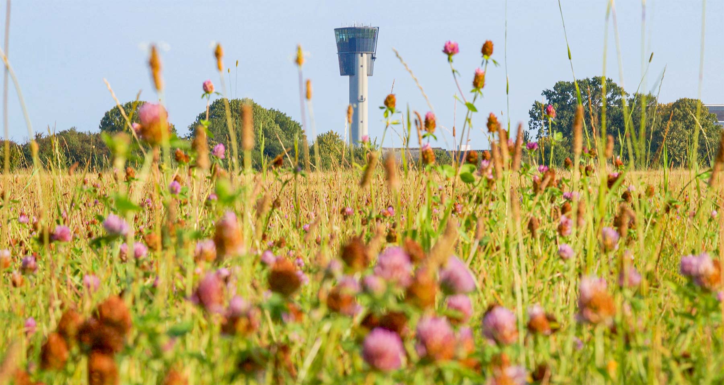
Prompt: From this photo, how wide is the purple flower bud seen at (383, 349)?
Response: I'd say 24 millimeters.

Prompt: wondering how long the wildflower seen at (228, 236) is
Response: Approximately 27 millimeters.

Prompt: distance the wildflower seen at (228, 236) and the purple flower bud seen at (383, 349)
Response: Roughly 114 millimeters.

